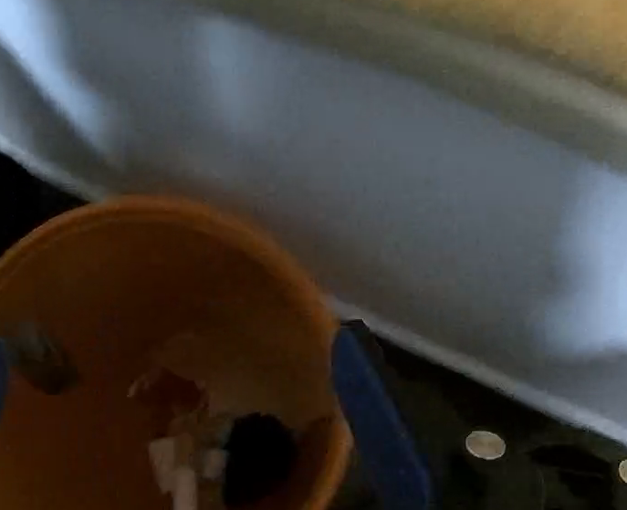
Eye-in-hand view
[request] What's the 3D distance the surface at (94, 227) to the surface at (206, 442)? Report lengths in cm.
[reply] 25.3 centimeters.
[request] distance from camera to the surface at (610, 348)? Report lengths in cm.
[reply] 33.4 centimeters.
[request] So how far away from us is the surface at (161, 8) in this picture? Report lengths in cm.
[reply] 22.5 centimeters.
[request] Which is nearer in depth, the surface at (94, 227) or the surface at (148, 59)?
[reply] The surface at (148, 59).
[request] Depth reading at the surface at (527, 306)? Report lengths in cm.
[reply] 33.6 centimeters.
